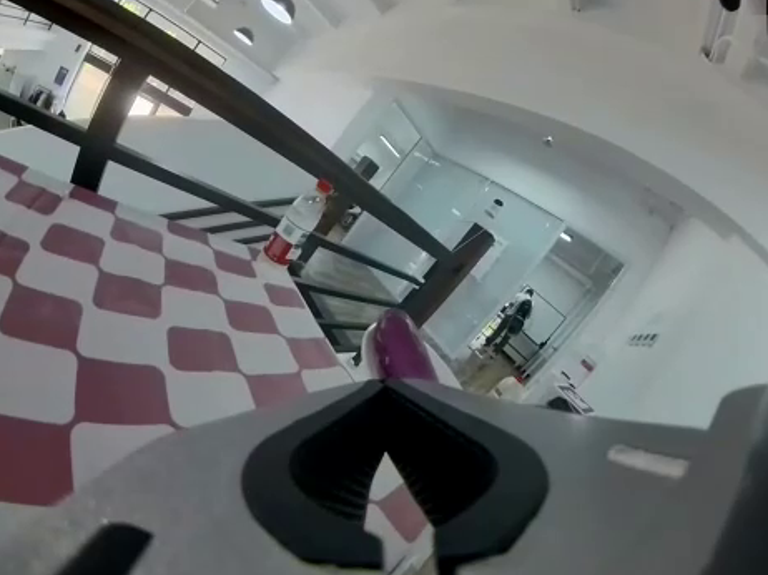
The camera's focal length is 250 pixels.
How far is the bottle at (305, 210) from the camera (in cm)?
52.7
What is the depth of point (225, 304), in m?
0.361
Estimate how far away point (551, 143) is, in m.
2.850
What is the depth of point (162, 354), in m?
0.222
